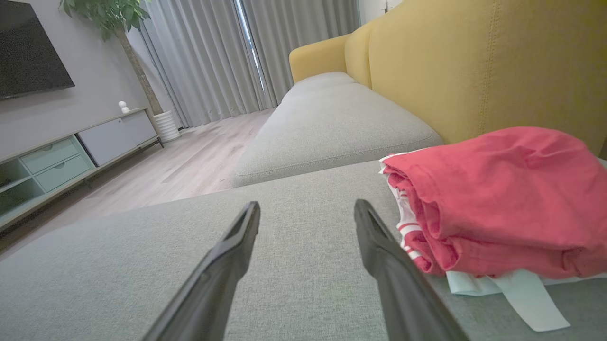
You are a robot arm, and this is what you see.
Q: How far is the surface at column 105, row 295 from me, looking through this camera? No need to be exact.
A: 25 cm, roughly.
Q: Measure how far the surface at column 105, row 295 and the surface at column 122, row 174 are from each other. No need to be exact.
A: I get 246 cm.
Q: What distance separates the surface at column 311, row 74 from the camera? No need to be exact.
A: Roughly 256 cm.
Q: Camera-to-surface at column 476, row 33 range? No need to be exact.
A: The surface at column 476, row 33 sits about 42 cm away.
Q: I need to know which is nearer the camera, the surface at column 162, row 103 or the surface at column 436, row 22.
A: The surface at column 436, row 22 is closer to the camera.
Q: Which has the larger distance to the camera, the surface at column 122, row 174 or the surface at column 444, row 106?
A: The surface at column 122, row 174.
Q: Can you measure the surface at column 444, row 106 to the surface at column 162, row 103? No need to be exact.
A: It comes to 374 cm.
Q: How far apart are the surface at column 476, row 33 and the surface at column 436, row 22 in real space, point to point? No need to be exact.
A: Estimated: 16 cm.
